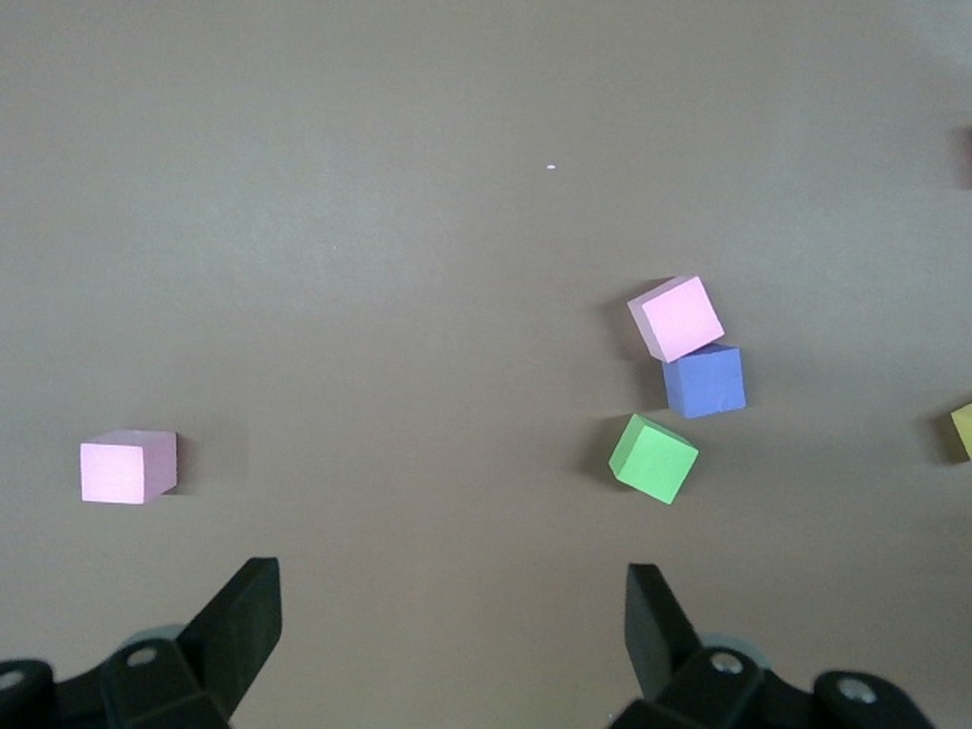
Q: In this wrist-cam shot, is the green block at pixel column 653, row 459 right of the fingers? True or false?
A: True.
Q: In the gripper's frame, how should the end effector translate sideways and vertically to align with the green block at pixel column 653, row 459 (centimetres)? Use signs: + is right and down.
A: 16.7, 5.9
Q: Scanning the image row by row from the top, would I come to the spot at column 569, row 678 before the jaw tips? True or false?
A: False.
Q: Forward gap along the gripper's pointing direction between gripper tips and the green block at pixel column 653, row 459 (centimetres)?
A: 40.2
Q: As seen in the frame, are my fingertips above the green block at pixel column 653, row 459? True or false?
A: False.
